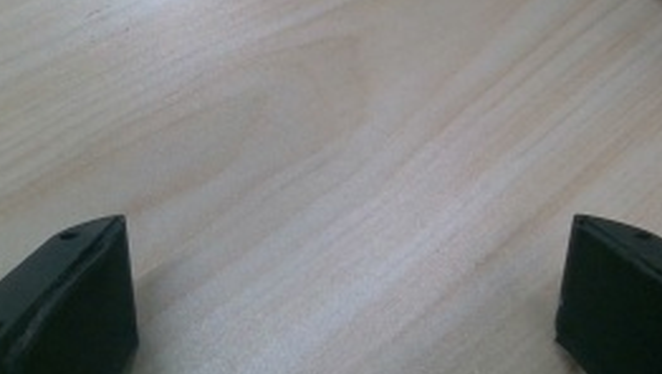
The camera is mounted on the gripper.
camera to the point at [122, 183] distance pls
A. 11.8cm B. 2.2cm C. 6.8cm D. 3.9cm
A
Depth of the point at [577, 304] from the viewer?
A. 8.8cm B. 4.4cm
A
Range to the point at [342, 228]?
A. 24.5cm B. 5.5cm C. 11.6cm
C
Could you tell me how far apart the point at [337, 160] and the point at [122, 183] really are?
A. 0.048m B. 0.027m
A
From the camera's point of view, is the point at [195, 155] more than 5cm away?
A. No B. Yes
B
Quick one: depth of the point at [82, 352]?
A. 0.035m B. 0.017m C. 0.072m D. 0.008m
C
